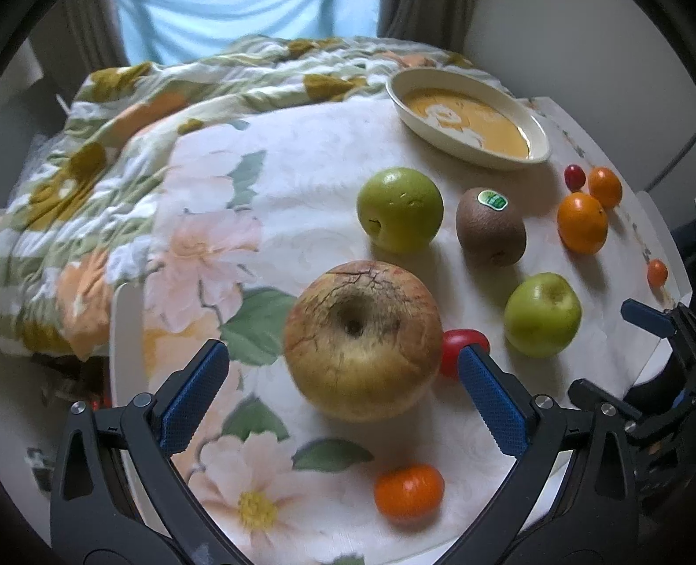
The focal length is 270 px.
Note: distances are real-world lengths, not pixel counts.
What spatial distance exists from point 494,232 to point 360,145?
0.478ft

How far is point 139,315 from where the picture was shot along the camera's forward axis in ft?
0.45

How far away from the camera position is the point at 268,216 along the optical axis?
18.8 centimetres

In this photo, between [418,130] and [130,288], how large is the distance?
0.862 ft

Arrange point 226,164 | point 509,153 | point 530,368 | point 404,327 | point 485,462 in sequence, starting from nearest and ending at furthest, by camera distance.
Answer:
point 404,327 < point 485,462 < point 530,368 < point 226,164 < point 509,153

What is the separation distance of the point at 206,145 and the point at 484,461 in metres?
0.35

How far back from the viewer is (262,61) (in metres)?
0.66

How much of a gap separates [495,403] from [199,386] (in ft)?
0.34

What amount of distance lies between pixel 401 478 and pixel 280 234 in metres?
0.17

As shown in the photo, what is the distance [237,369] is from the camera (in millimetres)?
144

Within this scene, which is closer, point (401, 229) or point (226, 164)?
point (401, 229)

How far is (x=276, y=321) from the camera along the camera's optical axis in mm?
157

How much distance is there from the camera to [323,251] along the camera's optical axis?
7.00 inches

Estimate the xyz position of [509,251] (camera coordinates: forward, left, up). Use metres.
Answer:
(0.152, -0.104, 0.018)

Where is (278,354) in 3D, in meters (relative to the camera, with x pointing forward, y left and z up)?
(0.149, 0.040, -0.042)

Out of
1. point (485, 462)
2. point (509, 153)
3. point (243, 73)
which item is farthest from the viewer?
point (243, 73)

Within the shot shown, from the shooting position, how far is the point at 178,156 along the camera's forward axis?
0.706 feet

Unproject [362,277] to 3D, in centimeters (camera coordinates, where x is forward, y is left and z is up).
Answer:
(11.0, -0.6, 0.2)

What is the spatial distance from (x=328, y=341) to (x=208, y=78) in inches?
33.32

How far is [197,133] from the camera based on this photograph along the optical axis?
235 millimetres

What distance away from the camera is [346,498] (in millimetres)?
116

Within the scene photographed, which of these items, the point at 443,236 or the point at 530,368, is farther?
the point at 443,236

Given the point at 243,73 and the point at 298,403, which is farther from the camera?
the point at 243,73
